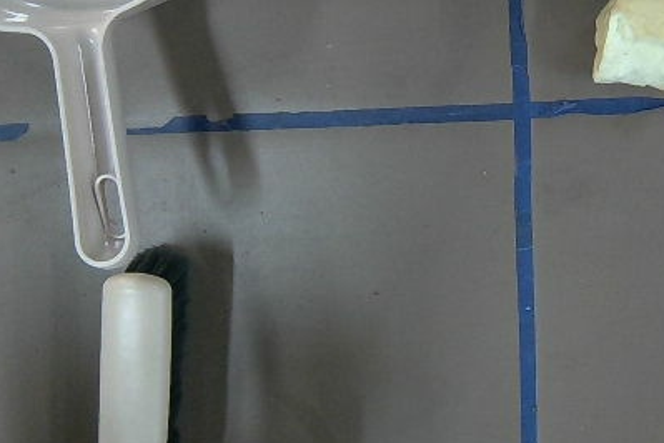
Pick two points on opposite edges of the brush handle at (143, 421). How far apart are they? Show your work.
Real size ≈ 3.7 cm
Opposite edges: (100, 420), (167, 422)
Size in pixels = √((167 − 100)² + (422 − 420)²) = 67 px
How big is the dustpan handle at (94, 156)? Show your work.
Real size ≈ 12.8 cm
Opposite edges: (74, 27), (112, 267)
Size in pixels = √((112 − 74)² + (267 − 27)²) = 243 px
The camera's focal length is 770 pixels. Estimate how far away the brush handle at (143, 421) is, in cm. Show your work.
Depth = focal length × real size ÷ size in pixels = 770 × 3.7 ÷ 67 = 42.5 cm
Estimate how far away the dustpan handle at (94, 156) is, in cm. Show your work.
Depth = focal length × real size ÷ size in pixels = 770 × 12.8 ÷ 243 = 40.6 cm
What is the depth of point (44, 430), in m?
0.499
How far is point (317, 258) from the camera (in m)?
0.478
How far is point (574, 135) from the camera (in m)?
0.462
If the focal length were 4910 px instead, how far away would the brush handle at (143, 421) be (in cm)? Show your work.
Depth = focal length × real size ÷ size in pixels = 4910 × 3.7 ÷ 67 = 271.1 cm
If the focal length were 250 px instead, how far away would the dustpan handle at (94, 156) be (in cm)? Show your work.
Depth = focal length × real size ÷ size in pixels = 250 × 12.8 ÷ 243 = 13.2 cm
